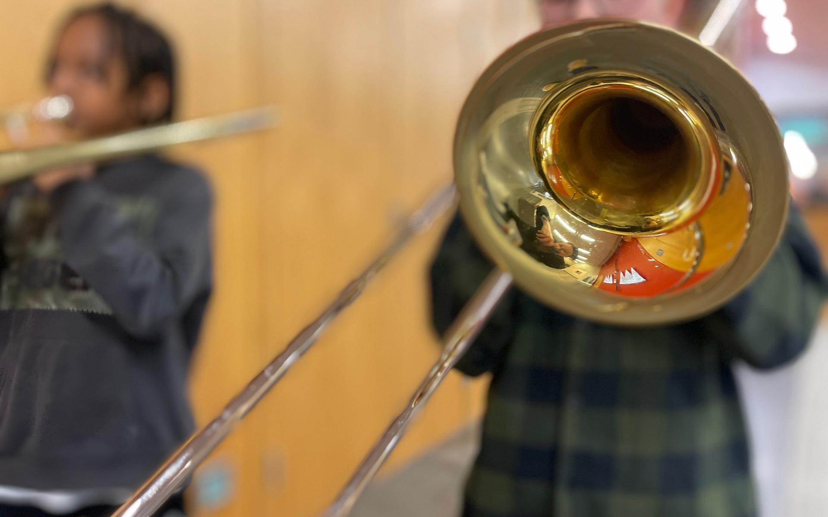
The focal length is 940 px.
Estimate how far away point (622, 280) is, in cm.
56.5
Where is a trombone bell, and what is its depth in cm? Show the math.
Pixel: (621, 171)
Endpoints: (465, 107), (777, 238)
Apparent size = sqrt((777 - 465)^2 + (238 - 107)^2) = 338 px
Real size: about 20.5 cm
Distance from the camera = focal length * real size / apparent size = 940 * 20.5 / 338 = 57.0 cm
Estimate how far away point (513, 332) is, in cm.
67.7
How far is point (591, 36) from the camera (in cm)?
51.1
